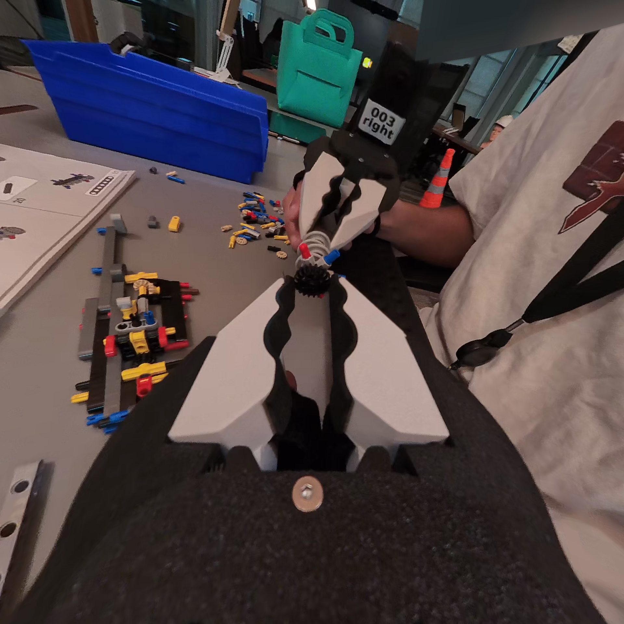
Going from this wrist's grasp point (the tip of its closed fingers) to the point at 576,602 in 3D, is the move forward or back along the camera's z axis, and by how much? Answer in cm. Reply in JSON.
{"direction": "back", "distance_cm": 11.2}

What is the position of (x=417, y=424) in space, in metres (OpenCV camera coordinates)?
(0.027, 0.029, 0.066)

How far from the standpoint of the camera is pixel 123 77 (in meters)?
0.336

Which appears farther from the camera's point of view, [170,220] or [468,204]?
[468,204]

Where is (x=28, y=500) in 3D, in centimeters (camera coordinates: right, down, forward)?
(-12.6, 8.4, 11.7)

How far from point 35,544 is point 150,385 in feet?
0.252

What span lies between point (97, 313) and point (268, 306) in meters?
0.162

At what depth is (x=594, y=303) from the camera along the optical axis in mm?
185

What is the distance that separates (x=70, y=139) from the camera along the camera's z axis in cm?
38.6

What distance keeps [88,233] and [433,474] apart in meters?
0.338

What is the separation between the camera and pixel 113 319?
189 mm

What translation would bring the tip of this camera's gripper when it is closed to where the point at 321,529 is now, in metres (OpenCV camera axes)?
(0.002, 0.052, -0.107)

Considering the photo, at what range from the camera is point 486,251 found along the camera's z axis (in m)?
0.274

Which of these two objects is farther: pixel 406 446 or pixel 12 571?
pixel 12 571

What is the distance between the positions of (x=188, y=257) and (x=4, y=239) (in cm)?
13.8

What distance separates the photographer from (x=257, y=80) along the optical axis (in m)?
2.153

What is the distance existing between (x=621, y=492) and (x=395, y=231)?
1.053 ft

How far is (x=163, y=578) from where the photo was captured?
0.131 ft

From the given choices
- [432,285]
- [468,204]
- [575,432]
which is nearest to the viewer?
[575,432]

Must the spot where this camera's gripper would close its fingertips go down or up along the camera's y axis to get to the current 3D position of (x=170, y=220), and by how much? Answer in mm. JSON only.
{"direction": "up", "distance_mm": 95}

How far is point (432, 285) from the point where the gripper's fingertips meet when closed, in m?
0.347

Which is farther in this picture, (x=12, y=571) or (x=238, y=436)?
(x=12, y=571)

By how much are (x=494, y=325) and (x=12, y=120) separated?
0.688 meters

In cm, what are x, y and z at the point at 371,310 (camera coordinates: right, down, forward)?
(2.5, -0.1, 10.9)

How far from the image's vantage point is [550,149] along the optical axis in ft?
0.801

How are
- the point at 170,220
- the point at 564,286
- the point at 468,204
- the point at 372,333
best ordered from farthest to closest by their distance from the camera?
the point at 468,204 → the point at 170,220 → the point at 564,286 → the point at 372,333

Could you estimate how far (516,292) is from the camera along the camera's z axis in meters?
0.239
